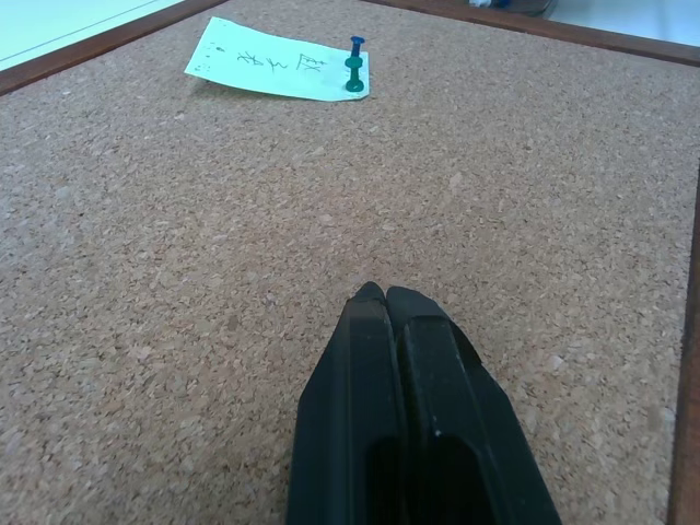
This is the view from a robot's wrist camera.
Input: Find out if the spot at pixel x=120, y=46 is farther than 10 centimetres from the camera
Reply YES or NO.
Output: YES.
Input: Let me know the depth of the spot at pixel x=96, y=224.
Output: It's 13.0 centimetres away.
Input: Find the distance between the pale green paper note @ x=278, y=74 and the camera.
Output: About 19.3 centimetres from the camera.
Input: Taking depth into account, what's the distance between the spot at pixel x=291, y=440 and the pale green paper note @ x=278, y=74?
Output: Straight line: 16.2 centimetres.
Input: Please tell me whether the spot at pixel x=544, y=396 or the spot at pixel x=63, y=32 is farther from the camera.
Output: the spot at pixel x=63, y=32
